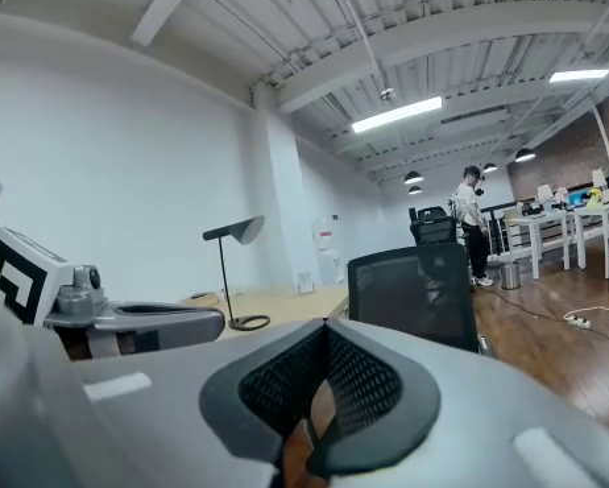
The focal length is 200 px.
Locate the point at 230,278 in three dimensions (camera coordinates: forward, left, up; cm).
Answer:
(162.9, 61.4, -29.2)

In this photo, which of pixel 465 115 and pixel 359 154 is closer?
pixel 465 115

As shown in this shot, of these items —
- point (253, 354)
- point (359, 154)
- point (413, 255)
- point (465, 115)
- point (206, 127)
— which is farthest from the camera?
point (359, 154)

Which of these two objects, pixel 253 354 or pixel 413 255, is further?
pixel 413 255

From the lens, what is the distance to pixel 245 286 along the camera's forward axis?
159.0 cm

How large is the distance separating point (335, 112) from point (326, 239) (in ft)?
6.555

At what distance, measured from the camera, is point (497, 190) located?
328.8 centimetres

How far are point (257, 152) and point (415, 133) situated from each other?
338.9 centimetres

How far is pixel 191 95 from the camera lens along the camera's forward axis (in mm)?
1378

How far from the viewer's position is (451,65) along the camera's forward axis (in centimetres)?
155.1

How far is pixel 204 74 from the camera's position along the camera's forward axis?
1.346 meters

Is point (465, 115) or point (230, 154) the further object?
point (465, 115)

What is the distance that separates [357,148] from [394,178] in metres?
1.296

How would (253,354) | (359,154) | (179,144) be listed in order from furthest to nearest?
(359,154) → (179,144) → (253,354)

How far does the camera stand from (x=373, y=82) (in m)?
2.017

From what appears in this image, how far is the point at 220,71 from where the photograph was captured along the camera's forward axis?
1487 mm

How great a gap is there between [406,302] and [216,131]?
196.7cm

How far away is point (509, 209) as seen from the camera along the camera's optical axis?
2.019 meters

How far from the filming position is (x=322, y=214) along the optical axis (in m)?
3.064

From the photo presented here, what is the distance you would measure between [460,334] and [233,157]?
2071 mm

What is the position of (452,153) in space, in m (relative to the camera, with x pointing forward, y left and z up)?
(3.556, -3.405, 2.047)

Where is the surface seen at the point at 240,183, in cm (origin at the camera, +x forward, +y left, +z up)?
(182.9, 61.8, 55.9)

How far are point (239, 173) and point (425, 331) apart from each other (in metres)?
1.879
